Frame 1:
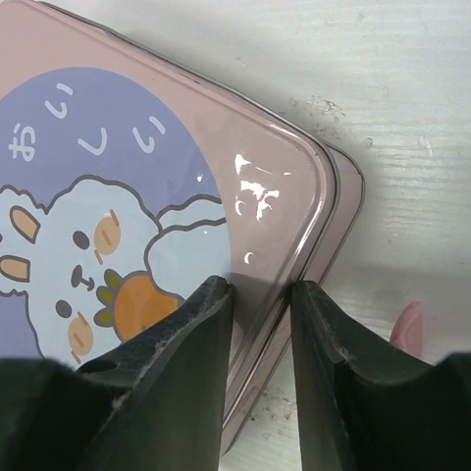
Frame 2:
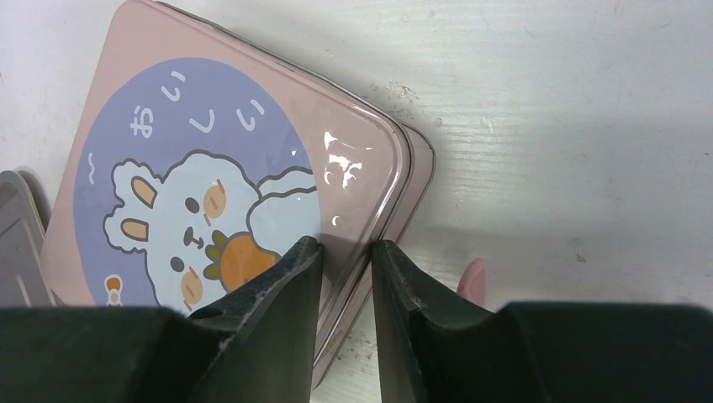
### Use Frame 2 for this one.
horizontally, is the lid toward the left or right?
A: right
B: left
B

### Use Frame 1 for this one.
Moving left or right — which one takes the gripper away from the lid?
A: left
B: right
B

